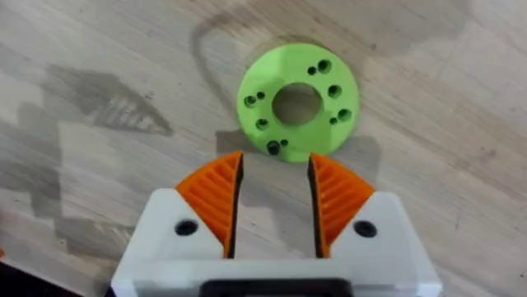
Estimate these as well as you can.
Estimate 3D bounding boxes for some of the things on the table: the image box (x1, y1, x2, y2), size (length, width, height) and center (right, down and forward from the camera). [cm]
green plastic disc: [237, 44, 359, 163], [8.6, 8.6, 2.0], [2.6, -3.4, 22.8] cm

